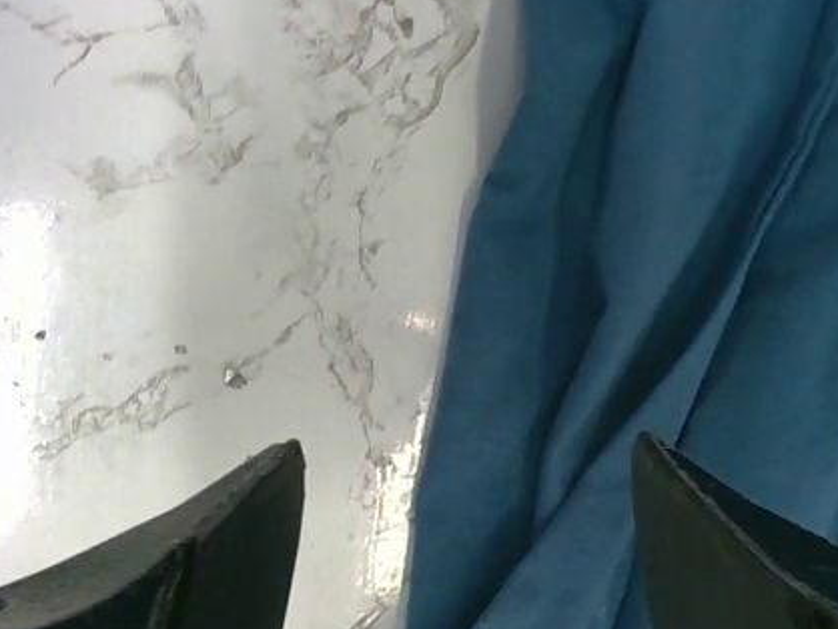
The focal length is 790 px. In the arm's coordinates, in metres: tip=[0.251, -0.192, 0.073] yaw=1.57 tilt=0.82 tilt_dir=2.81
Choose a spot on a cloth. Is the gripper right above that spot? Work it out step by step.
Cloth: pixel (752, 241)
Spot straight below the gripper: (385, 407)
Error right in the picture ~ 0.097 m
Error up in the picture ~ 0.044 m
Picture right, in the arm's axes = (cos(yaw), sin(yaw)) = (cos(1.57), sin(1.57)) = (0.001, 1.000)
Picture up, in the arm's axes = (-sin(yaw), cos(yaw)) = (-1.000, 0.001)
Move = error right * picture right + error up * picture up = 0.097 * (0.001, 1.000) + 0.044 * (-1.000, 0.001) = (-0.044, 0.097) m
Goal = tip + move = (0.251, -0.192) + (-0.044, 0.097) = (0.207, -0.095) m
Distance to move = sqrt((-0.044)**2 + 0.097**2) = 0.107 m
Lined up (within 0.02 m)? 0.107 >= 0.02, so no
